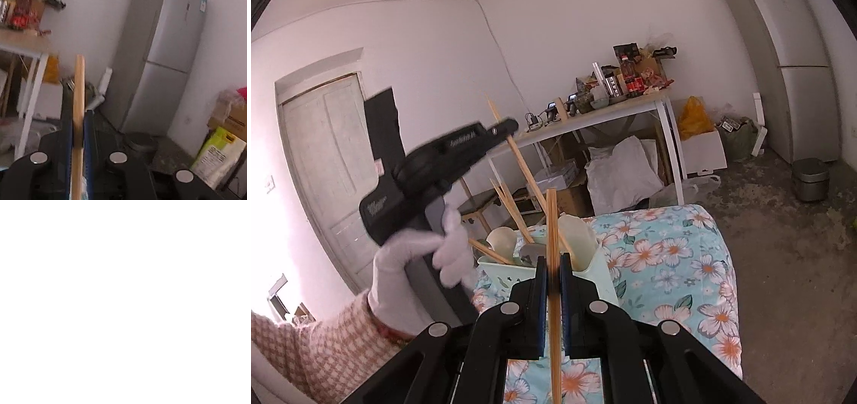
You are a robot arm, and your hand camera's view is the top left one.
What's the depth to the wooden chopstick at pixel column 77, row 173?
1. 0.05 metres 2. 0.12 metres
2.
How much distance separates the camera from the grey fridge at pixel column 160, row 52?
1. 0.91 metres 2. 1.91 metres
2.
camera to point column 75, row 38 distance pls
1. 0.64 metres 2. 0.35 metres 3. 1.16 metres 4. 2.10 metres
4.
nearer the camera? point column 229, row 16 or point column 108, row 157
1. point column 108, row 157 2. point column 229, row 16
1.
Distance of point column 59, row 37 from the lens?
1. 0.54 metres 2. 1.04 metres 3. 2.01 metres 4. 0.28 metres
3.
